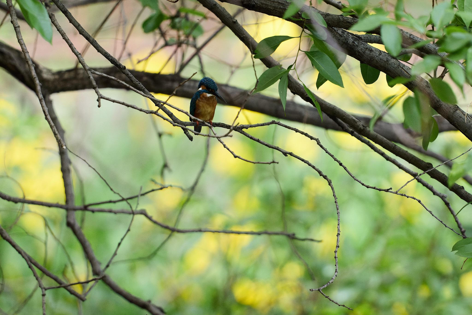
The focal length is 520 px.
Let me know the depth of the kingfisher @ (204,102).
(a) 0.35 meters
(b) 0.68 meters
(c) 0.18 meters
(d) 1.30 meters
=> (d) 1.30 meters
